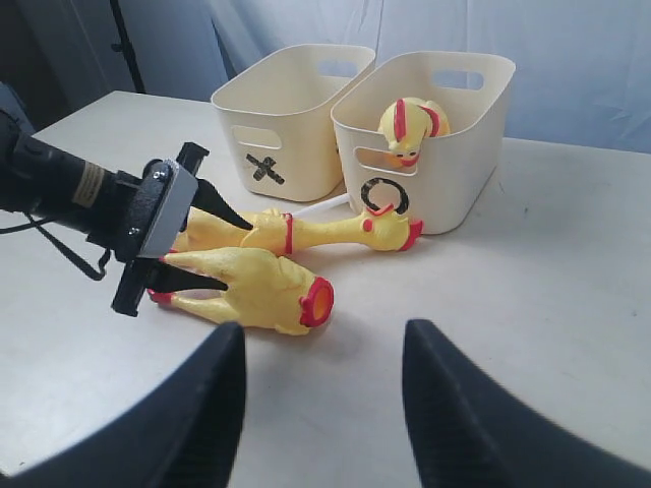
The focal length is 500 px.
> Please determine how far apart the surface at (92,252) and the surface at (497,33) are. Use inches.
28.3 in
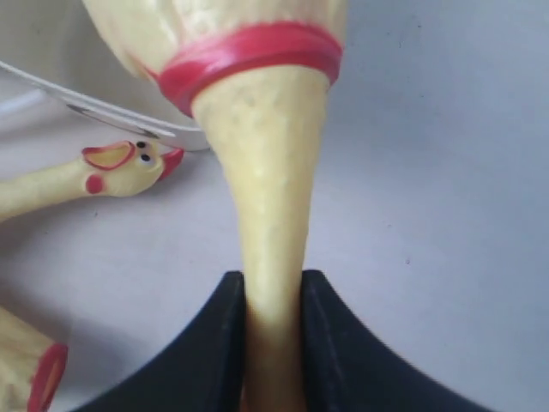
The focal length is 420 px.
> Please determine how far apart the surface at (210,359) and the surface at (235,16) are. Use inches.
2.8 in
